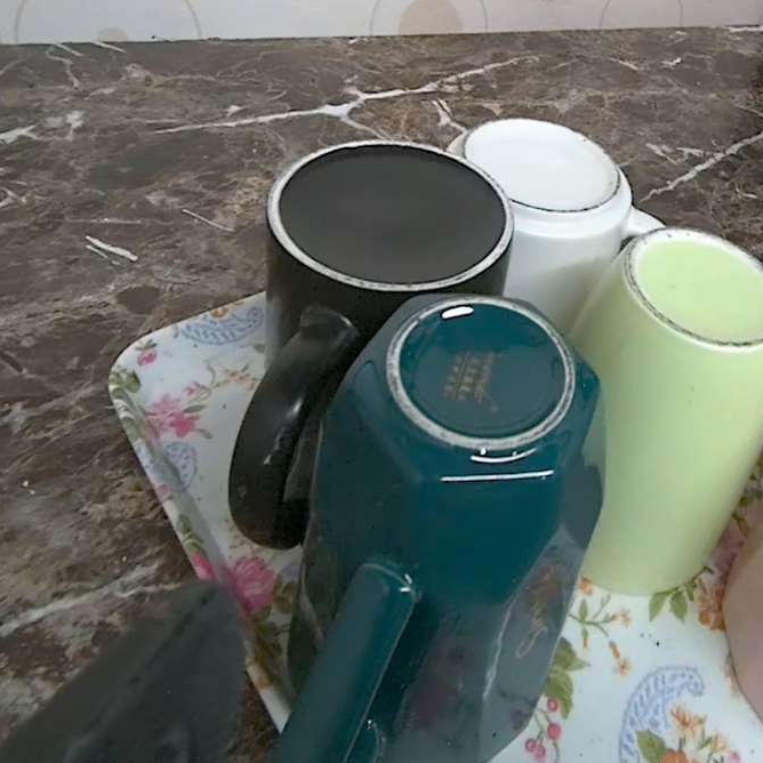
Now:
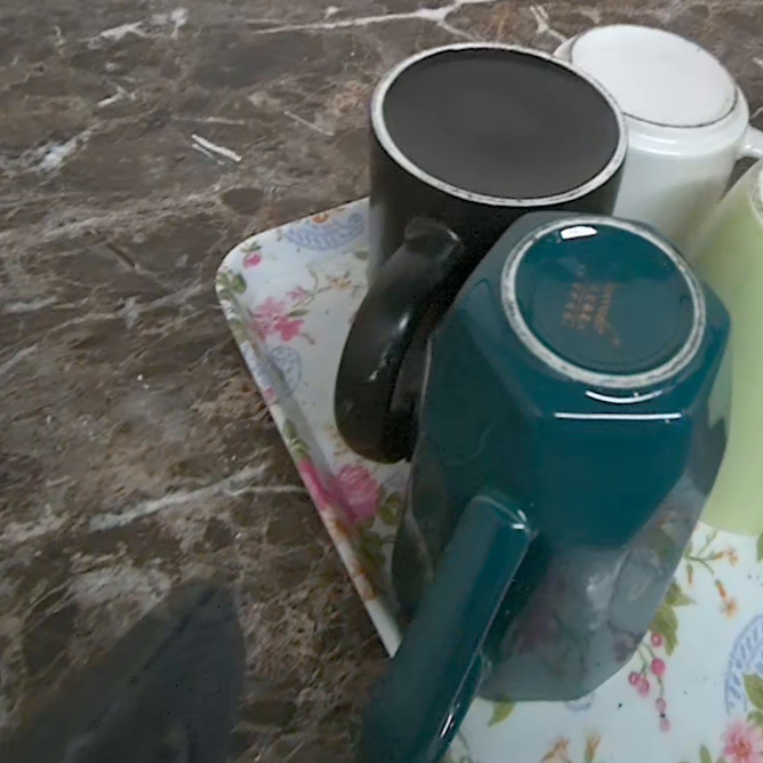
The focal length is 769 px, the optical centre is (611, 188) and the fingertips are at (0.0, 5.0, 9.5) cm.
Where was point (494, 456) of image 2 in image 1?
[380, 526]
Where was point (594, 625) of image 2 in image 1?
[486, 693]
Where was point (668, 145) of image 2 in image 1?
[555, 228]
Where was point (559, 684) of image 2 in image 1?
[455, 758]
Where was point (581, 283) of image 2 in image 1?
[462, 357]
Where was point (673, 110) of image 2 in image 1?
[558, 196]
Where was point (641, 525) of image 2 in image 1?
[521, 579]
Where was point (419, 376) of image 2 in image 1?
[312, 459]
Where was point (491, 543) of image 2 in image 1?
[378, 609]
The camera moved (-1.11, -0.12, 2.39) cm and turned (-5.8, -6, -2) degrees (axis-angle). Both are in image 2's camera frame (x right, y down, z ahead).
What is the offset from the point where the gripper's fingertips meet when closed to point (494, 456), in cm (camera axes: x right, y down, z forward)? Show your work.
In image 1: (380, 526)
Lens distortion: small, but non-square pixels can throw off triangulation
Depth by eye ≈ 15.9 cm
Right of the camera ≈ -2.4 cm
Down from the camera ≈ 5.2 cm
Offset = (right, down, depth) - fingertips = (-2.4, 5.2, 15.9) - (0.0, 5.0, 9.5) = (-2.4, 0.2, 6.4) cm
Would closing now pinch that exact spot? no
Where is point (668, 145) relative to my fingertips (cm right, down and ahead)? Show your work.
In image 1: (555, 228)
Lens distortion: small
Corrected for the turn = (555, 228) rotated by (5.8, 6, 2) degrees = (636, 149)
Disparity in x = 636 - 668 = -32 px
Pixels from centre = 636 - 611 = 25 px
Depth = (focal length * move right - pixels from centre * move ahead) / disparity = (769 * (-1.11) - 25 * 2.39) / (-32) = (-853.59 - 59.75) / (-32) = -913.34 / (-32) = 28.5 cm
Right of the camera = (x - centre x) * depth / focal length = (668 - 611) * 28.5 / 769 = 2.1 cm
Down from the camera = (y - centre y) * depth / focal length = (145 - 188) * 28.5 / 769 = -1.6 cm
Offset = (right, down, depth) - fingertips = (2.1, -1.6, 28.5) - (0.0, 5.0, 9.5) = (2.1, -6.6, 19.0) cm
Would closing now pinch that exact spot? no
